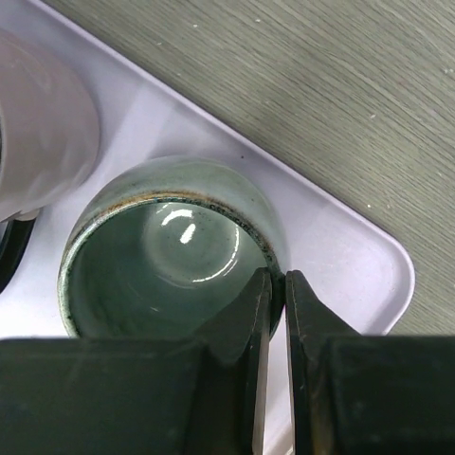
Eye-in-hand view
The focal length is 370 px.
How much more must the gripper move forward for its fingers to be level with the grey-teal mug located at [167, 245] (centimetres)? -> The grey-teal mug located at [167, 245] is 3.6 cm ahead.
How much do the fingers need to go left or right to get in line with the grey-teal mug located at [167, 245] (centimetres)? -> I'd say 5.8 cm to the left.
